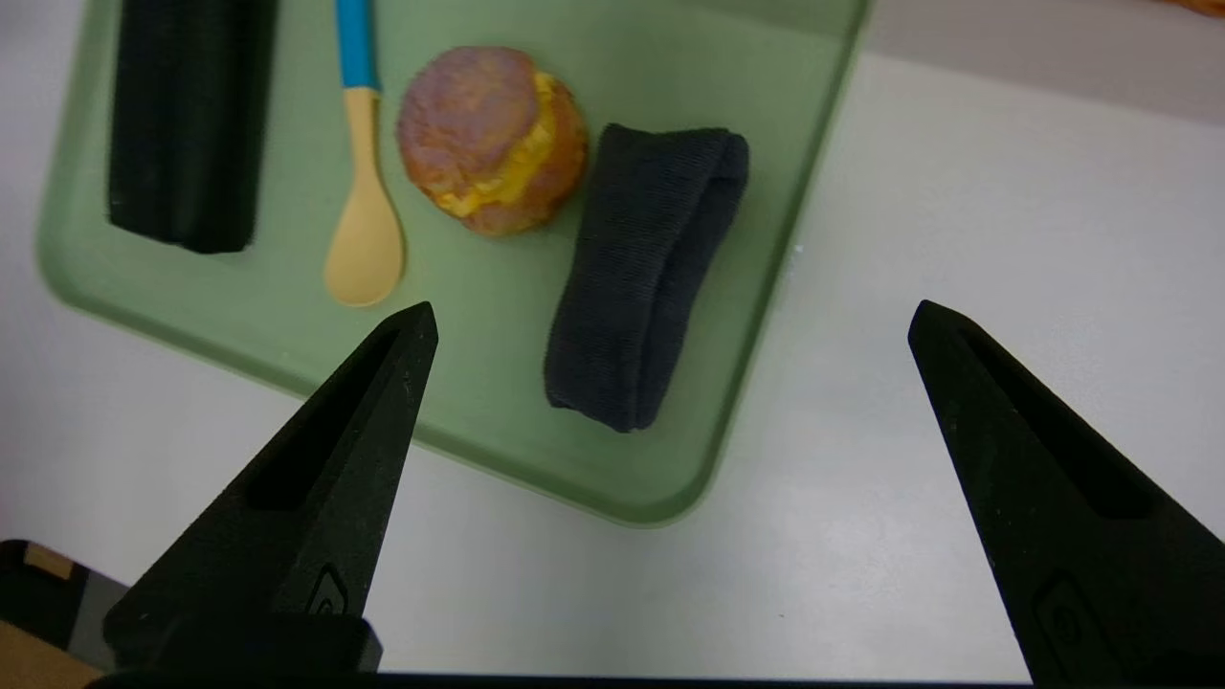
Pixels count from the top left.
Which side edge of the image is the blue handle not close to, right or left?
right
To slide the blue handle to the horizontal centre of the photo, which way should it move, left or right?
right
